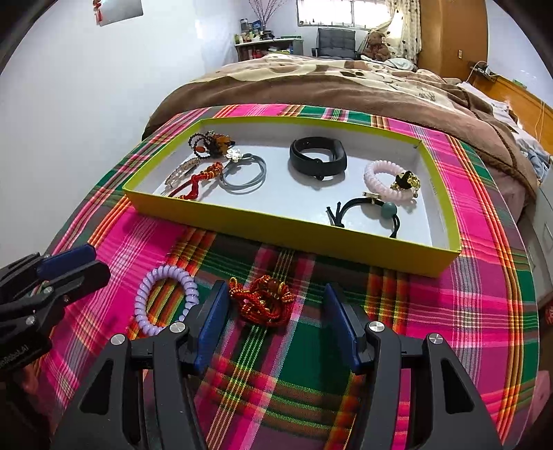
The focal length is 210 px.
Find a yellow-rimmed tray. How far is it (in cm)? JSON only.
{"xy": [294, 238], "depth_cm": 13.3}
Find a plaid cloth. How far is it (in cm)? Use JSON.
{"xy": [449, 311], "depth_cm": 10.1}
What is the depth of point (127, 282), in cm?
13.9
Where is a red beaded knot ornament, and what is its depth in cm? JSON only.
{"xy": [263, 300], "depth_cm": 11.7}
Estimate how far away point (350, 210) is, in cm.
16.1
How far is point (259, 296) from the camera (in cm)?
11.7
